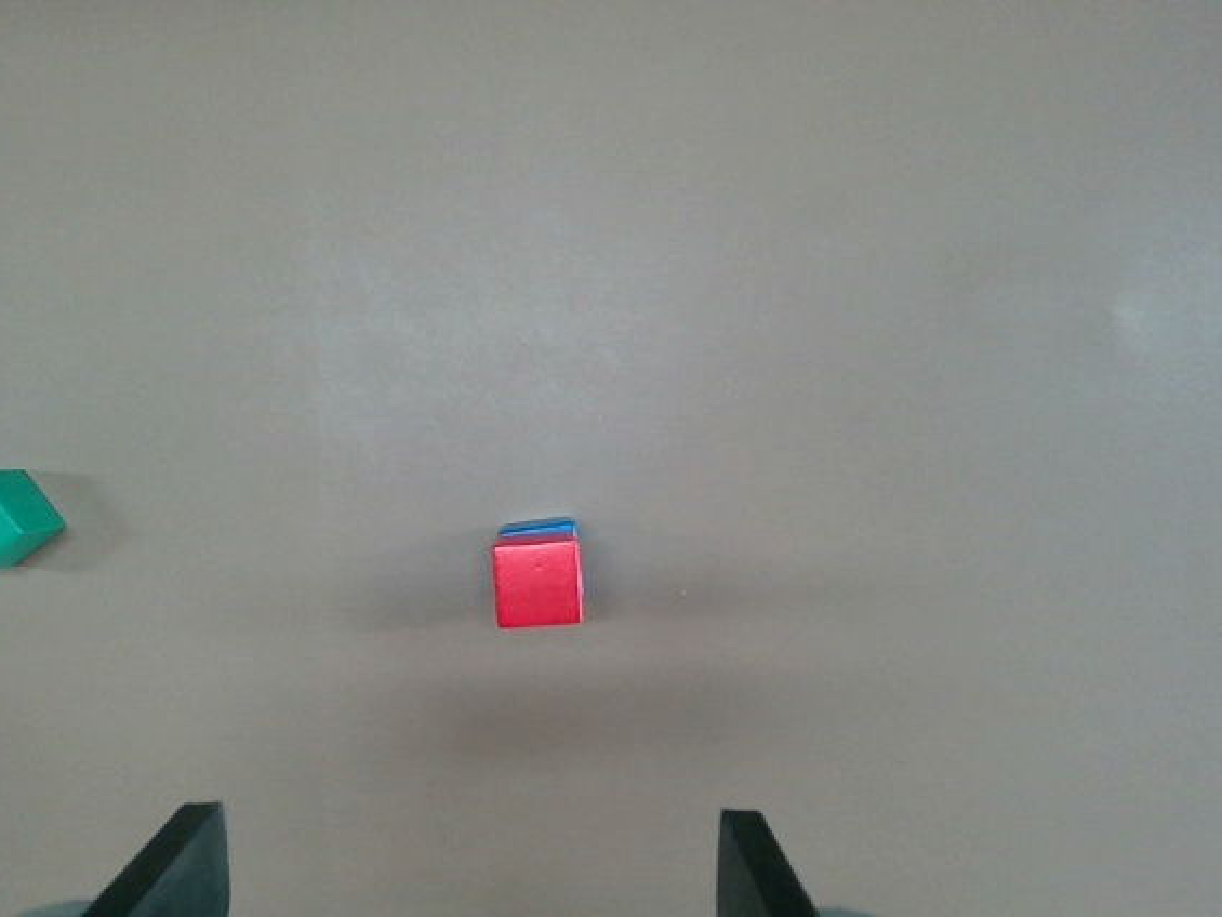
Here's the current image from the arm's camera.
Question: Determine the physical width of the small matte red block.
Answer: Looks like 49 mm.

